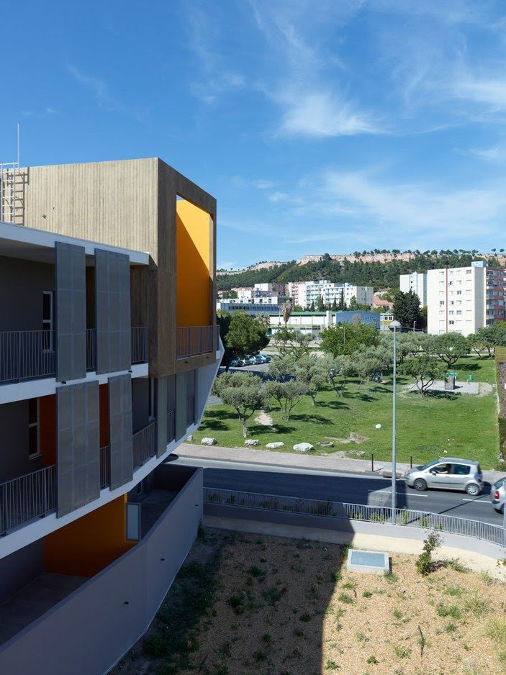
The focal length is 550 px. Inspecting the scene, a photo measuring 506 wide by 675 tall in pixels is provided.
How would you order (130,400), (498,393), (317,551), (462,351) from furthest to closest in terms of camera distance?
(462,351), (498,393), (317,551), (130,400)

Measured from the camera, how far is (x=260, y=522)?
2067 centimetres

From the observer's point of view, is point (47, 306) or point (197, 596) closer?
point (47, 306)

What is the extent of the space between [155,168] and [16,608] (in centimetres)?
1088

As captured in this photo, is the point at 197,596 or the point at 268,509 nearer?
the point at 197,596

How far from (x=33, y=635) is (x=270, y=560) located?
9766 mm

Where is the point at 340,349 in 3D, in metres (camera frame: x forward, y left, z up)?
(64.65, -10.20, -1.39)

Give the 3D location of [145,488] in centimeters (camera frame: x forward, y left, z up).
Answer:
(2039, 396, -557)

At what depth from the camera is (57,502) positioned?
413 inches

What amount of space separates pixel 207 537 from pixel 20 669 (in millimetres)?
10753

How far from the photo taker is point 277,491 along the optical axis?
23.7m

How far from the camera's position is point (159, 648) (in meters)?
13.2

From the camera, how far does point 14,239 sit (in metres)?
9.32

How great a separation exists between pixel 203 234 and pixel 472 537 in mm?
13502

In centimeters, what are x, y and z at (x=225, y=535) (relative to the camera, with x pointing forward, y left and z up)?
(1999, 99, -715)

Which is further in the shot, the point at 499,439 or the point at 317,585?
the point at 499,439

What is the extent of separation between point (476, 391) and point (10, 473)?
44501 mm

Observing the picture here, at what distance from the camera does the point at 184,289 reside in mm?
17133

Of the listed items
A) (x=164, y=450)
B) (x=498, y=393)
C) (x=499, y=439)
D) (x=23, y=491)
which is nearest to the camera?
(x=23, y=491)

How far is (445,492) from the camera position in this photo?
952 inches

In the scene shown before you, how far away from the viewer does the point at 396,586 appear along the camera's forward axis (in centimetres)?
1662

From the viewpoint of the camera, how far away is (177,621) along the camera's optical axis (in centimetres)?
1469

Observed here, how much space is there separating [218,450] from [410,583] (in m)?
15.5
